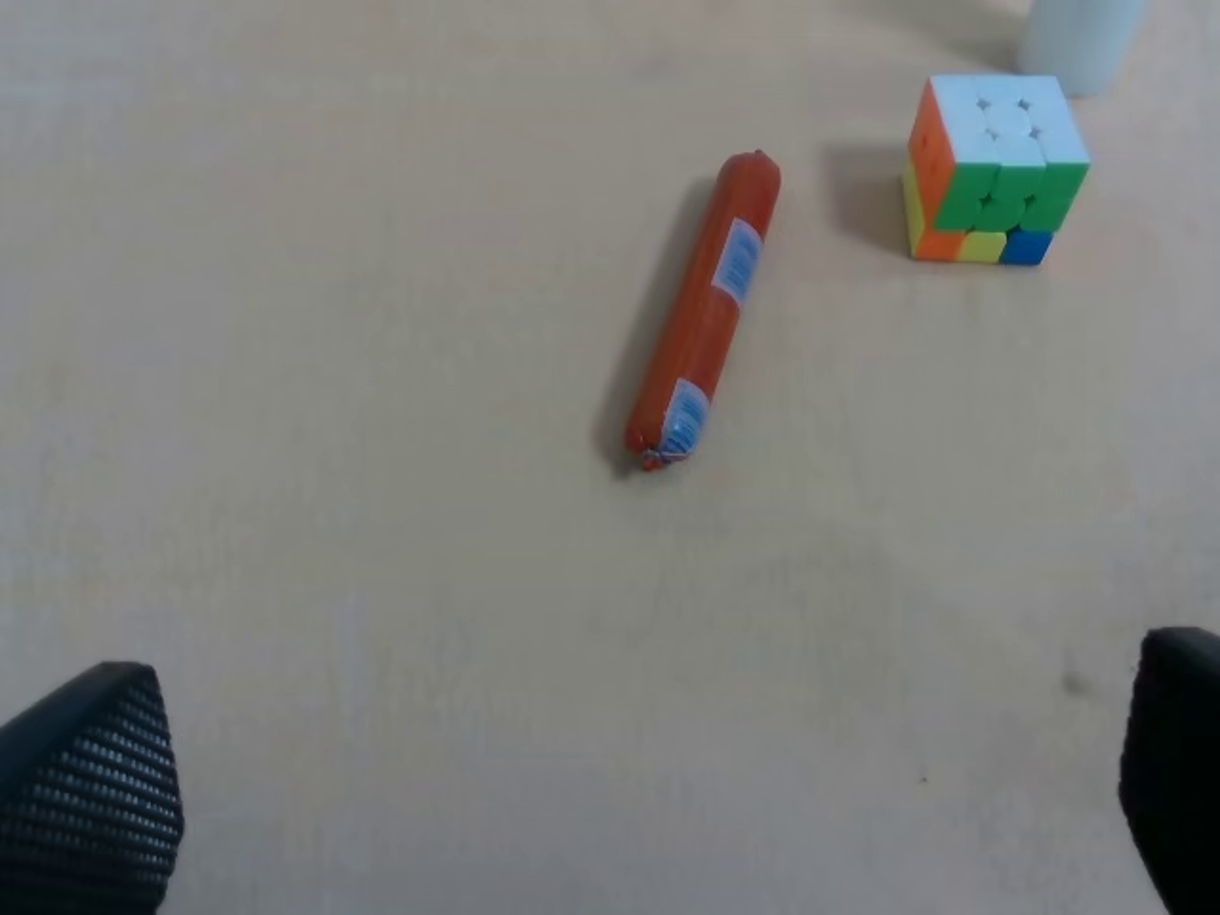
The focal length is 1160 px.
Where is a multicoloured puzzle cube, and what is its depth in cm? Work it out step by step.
Position in the image: (997, 166)
Edge pixels: (992, 261), (1000, 74)
Size in pixels = √((1000 - 992)² + (261 - 74)²) = 187 px
Actual size ≈ 7.6 cm
Depth = focal length · actual size / size in pixels = 1160 · 7.6 / 187 = 47.1 cm
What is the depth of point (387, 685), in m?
0.38
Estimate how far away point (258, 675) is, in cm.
37.5
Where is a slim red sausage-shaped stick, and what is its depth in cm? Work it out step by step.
Position in the image: (668, 420)
Edge pixels: (675, 300), (735, 322)
Size in pixels = √((735 - 675)² + (322 - 300)²) = 64 px
Actual size ≈ 2.5 cm
Depth = focal length · actual size / size in pixels = 1160 · 2.5 / 64 = 45.3 cm
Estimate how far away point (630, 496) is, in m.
0.42
